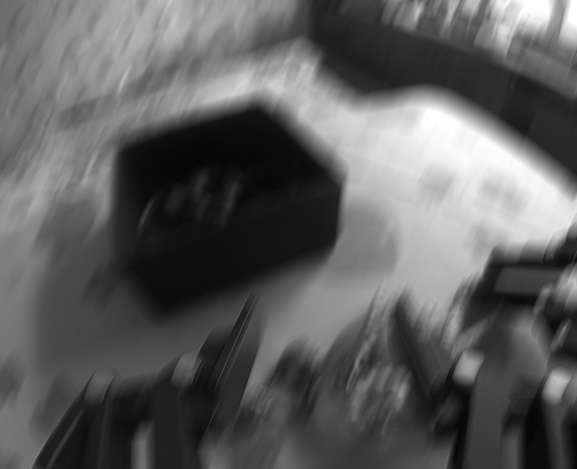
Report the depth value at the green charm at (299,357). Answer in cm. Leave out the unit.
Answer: 14.9
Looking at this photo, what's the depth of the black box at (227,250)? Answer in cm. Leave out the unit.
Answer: 16.1
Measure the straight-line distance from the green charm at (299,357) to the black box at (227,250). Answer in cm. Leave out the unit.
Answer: 6.5
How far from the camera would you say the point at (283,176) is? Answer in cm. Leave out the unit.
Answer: 24.3
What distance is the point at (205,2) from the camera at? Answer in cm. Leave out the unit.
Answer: 149.8
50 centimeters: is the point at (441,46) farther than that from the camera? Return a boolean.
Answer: true
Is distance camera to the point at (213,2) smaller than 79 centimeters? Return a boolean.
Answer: false
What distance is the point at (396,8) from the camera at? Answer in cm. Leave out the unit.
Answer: 127.6
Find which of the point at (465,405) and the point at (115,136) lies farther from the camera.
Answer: point at (115,136)
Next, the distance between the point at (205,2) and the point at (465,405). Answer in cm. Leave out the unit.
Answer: 214.0
